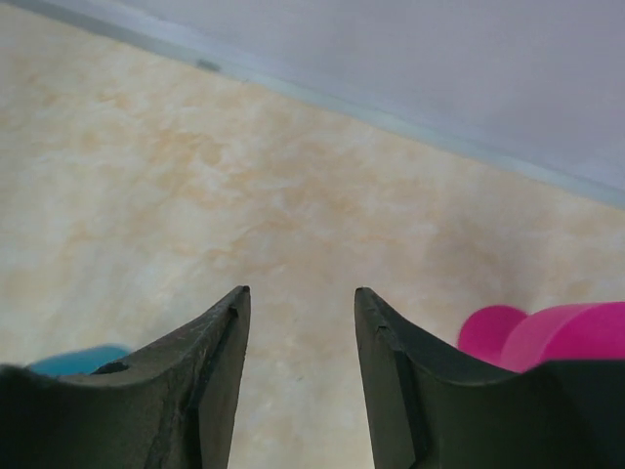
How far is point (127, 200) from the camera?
1.272 ft

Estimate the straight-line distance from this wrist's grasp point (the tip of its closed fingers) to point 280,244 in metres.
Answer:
0.213

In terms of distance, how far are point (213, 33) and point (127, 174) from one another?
16.8cm

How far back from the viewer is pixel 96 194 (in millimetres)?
394

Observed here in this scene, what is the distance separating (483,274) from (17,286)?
458mm

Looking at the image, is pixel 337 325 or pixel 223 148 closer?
pixel 337 325

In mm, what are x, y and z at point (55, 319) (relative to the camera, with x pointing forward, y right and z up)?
(378, -257, -82)

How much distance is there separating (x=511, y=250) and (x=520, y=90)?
134 millimetres

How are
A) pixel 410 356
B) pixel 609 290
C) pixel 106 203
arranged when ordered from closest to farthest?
pixel 410 356, pixel 609 290, pixel 106 203

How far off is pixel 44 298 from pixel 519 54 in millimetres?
464

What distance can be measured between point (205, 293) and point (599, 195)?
1.195ft

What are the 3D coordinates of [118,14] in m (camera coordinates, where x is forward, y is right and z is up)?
(0.419, -0.215, 0.248)

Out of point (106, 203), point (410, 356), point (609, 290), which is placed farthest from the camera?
point (106, 203)

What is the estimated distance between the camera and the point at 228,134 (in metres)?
0.384

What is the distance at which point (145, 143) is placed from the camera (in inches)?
15.56

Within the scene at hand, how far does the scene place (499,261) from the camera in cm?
33.3

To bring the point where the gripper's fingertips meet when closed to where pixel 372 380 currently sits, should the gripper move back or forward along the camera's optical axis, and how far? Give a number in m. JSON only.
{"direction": "back", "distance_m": 0.041}

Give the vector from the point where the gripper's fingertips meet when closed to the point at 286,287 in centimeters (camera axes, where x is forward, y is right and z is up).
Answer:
(20.4, -2.0, -2.6)

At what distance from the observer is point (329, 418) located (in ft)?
1.085

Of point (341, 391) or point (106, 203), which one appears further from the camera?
point (106, 203)

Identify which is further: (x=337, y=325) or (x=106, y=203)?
(x=106, y=203)

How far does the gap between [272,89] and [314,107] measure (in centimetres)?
4.9

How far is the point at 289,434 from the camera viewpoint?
33.3 cm

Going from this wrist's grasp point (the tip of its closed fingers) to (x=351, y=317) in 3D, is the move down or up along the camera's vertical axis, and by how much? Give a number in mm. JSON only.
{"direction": "down", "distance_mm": 50}

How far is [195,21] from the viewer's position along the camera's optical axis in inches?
14.88

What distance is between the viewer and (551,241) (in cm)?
33.0

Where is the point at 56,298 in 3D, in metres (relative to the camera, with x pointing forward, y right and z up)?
(0.382, -0.259, -0.061)
